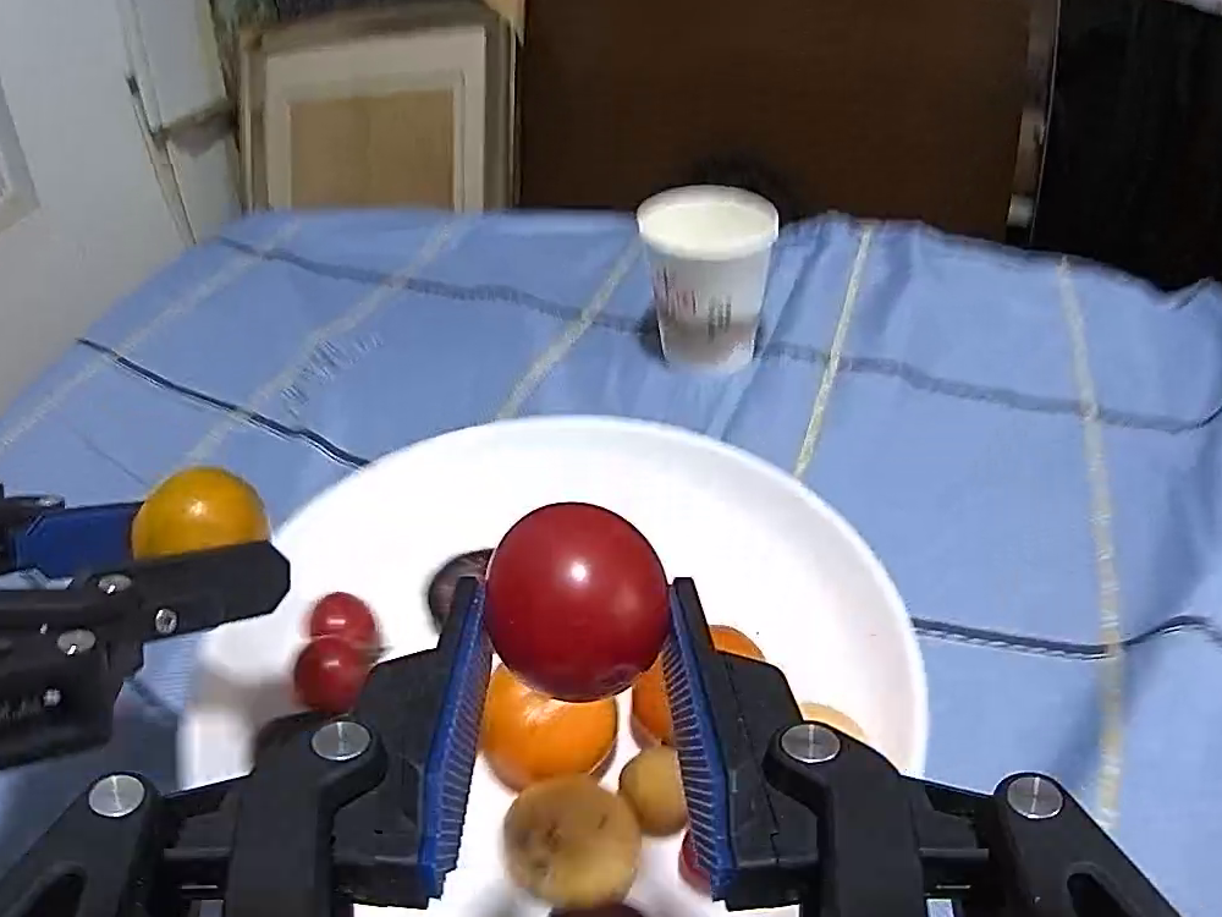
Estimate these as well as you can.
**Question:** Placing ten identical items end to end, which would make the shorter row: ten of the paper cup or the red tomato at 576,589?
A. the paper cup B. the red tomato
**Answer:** B.

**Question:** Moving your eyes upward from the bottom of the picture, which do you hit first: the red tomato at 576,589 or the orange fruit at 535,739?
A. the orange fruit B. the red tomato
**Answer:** A.

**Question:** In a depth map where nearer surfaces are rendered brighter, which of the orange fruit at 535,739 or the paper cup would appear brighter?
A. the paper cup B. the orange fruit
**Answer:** B.

